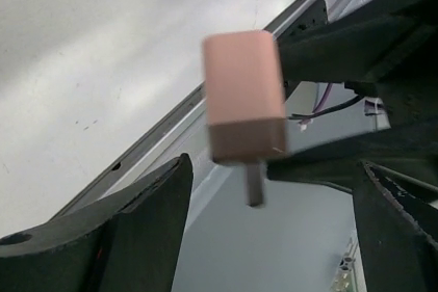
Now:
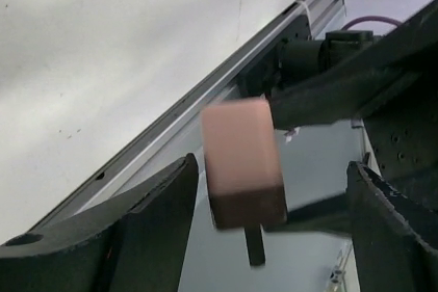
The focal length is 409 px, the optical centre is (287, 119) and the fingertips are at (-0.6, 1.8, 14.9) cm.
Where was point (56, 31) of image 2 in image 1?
[73, 19]
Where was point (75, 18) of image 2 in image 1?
[92, 4]
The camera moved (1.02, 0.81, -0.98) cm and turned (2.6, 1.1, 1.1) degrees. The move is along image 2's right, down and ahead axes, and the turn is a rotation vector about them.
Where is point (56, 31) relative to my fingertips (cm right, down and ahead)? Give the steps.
Same point in image 1: (73, 19)
Lens distortion: small, but there's too little parallax to triangulate reliably
Depth ≈ 25.8 cm
Right of the camera ≈ -14.8 cm
Down from the camera ≈ -5.6 cm
From the fingertips = (right, down, depth) − fingertips = (-14.8, -5.6, 25.8) − (-0.6, 1.8, 14.9) = (-14.2, -7.4, 10.9) cm
If I closed now, would that point be between the fingertips? no
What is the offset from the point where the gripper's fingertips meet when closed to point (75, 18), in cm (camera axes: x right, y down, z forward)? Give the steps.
Same point in image 1: (92, 4)
Lens distortion: small
Without the rotation = (92, 4) rotated by (-2.6, -1.1, -1.1) degrees = (83, 27)
Parallax in y = 27 − 18 = 9 px, too small to triangulate
Depth ≈ 27.0 cm
Right of the camera ≈ -14.2 cm
Down from the camera ≈ -6.7 cm
From the fingertips = (right, down, depth) − fingertips = (-14.2, -6.7, 27.0) − (-0.6, 1.8, 14.9) = (-13.6, -8.5, 12.1) cm
If I closed now, would that point be between the fingertips? no
